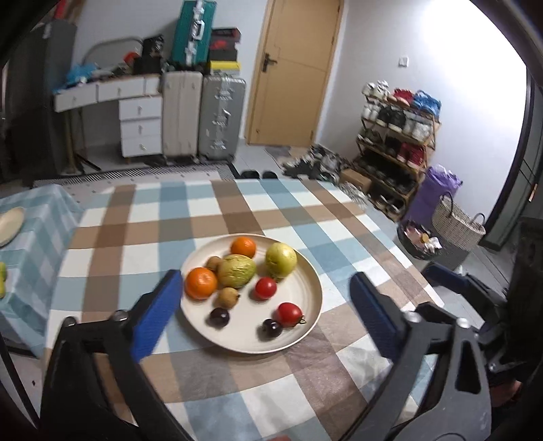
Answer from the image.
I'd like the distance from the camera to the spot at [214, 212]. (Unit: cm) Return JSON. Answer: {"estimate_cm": 42.3}
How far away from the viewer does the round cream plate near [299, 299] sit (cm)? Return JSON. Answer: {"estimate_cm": 28.2}
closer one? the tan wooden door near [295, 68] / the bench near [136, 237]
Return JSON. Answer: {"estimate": "bench"}
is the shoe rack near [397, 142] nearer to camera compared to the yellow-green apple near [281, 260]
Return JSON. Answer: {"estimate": false}
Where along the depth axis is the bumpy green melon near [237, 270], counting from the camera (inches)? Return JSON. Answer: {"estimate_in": 10.2}
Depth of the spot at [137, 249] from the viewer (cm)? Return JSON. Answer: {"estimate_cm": 30.1}
